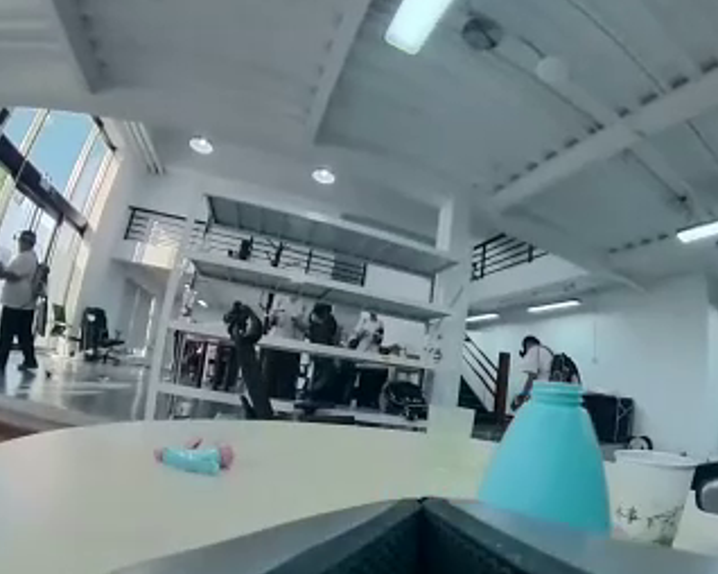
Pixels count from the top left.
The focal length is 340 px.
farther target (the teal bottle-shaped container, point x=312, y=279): Point x=312, y=279.
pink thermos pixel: Not in frame.
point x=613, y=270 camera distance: 3.7 meters.
